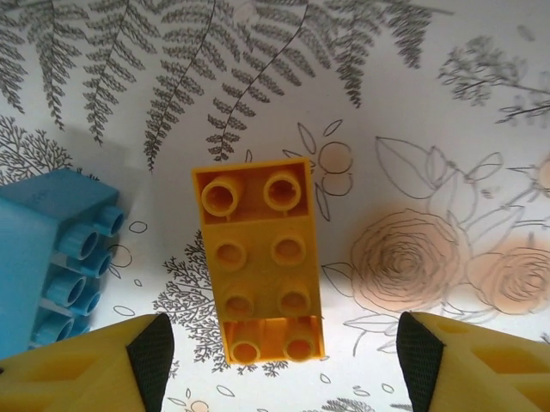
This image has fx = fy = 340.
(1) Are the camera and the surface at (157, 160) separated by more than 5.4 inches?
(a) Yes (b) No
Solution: b
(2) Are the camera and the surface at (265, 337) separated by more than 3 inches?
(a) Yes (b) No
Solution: a
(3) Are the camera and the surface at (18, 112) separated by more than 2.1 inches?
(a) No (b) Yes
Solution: b
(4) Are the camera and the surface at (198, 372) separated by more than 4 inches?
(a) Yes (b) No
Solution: a
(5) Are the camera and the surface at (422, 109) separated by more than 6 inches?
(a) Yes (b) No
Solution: b
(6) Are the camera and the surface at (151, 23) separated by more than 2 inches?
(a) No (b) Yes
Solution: b
